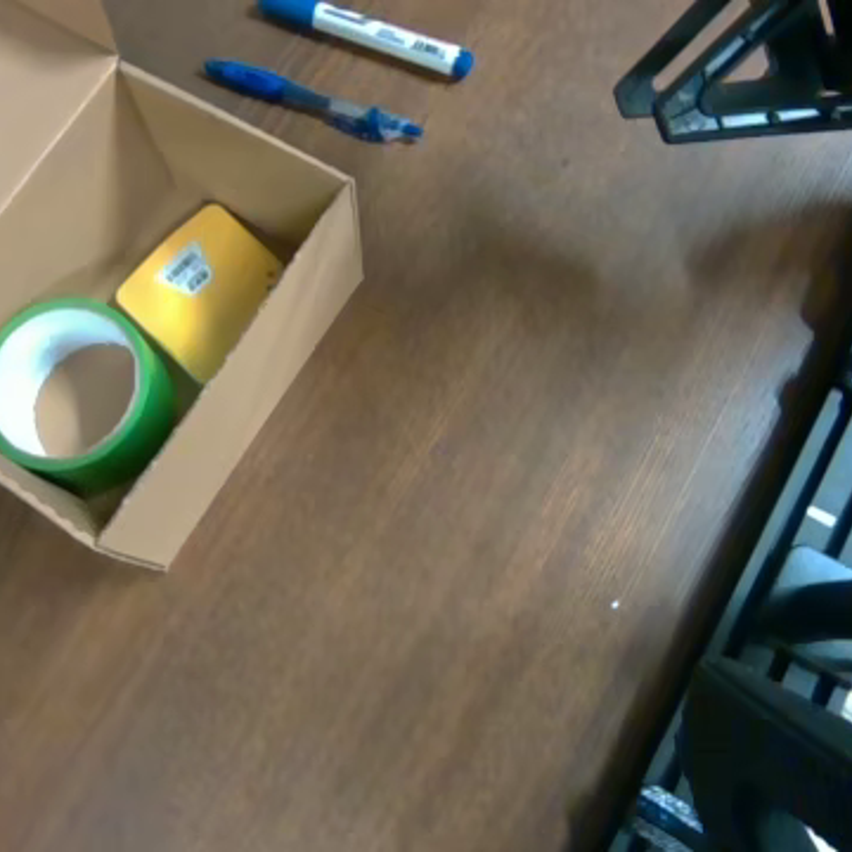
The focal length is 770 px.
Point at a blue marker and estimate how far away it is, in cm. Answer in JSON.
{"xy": [375, 126], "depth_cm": 44.6}
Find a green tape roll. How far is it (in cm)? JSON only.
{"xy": [60, 327], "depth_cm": 40.4}
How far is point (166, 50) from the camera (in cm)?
48.4
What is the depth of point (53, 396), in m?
0.429
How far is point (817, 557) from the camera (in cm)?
34.5
